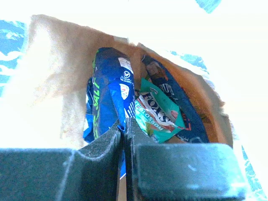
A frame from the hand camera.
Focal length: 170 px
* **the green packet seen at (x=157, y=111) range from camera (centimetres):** 30.0
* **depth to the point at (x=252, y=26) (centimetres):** 55.1
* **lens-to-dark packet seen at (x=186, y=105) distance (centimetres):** 27.1
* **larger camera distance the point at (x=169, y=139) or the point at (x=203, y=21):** point at (x=203, y=21)
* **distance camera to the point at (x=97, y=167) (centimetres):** 5.0
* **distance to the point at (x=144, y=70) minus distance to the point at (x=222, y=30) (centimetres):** -24.9
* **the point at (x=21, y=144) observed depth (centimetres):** 28.5
